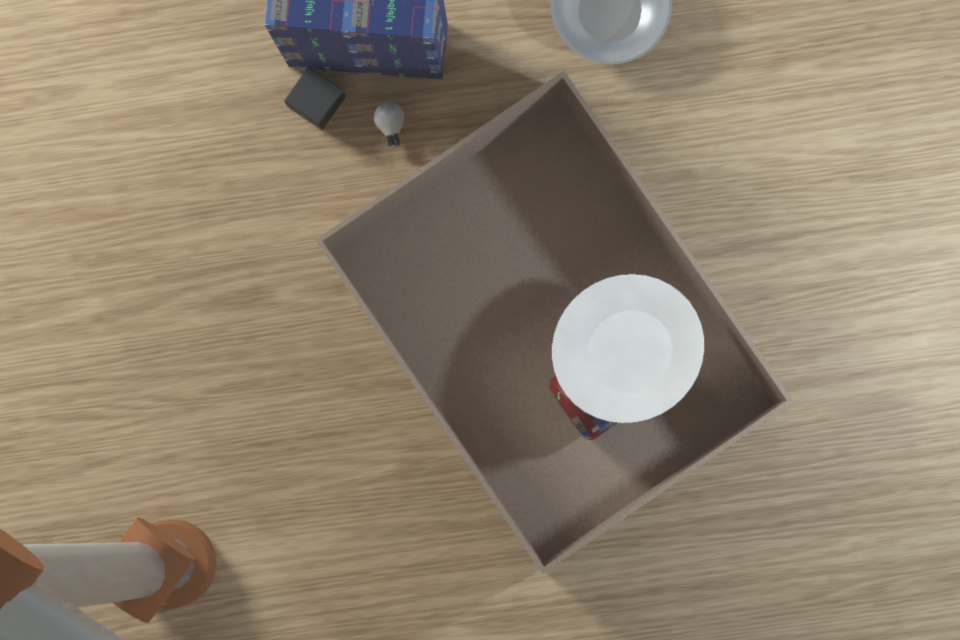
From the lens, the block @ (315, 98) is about 2.36 metres away.
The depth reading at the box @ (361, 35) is 2.20 metres.
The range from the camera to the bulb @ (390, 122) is 2.38 metres.
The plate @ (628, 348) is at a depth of 2.30 metres.
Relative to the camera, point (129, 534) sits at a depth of 2.17 metres.
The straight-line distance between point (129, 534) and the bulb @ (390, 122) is 0.51 metres.
